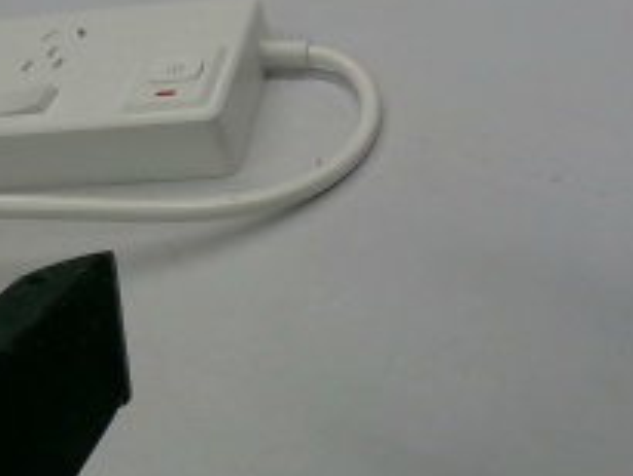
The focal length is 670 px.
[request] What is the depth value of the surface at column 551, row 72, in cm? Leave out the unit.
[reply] 24.2
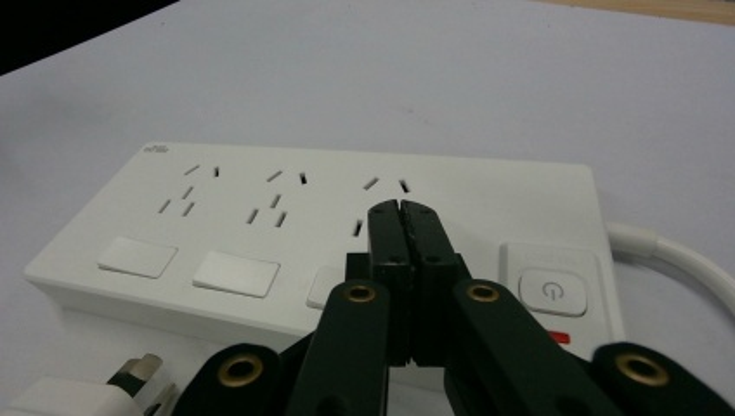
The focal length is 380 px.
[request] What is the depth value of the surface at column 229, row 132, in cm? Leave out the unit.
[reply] 23.7
